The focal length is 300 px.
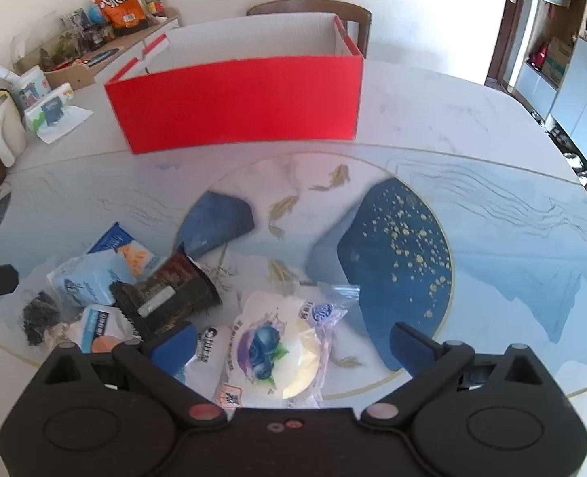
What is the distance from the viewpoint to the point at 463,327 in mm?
201

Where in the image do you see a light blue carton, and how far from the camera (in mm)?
(86, 282), 185 mm

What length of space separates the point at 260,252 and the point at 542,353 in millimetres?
267

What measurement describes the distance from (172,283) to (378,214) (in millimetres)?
186

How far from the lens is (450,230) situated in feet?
0.842

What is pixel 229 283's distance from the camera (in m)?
0.231

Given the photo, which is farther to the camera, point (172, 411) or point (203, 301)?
point (203, 301)

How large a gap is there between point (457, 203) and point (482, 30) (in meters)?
1.141

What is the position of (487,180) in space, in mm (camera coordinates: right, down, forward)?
(229, -71, 299)

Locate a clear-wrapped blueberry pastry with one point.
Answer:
(277, 350)

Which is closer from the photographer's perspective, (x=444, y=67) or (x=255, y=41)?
(x=255, y=41)

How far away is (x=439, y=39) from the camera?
0.906m

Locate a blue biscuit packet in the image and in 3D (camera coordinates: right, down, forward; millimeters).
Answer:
(123, 240), at (-154, 0, 242)

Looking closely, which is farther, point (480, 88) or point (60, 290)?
point (480, 88)

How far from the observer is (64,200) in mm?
304

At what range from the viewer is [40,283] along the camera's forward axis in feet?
0.764

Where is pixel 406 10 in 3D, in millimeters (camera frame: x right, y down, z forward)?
(421, -871, 838)

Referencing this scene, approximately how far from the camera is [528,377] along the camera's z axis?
0.199 feet

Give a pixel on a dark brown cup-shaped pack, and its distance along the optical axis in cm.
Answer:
(172, 297), 17.8 cm

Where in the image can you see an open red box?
[236, 104]

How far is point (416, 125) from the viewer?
1.178ft

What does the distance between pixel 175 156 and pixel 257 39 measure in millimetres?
242
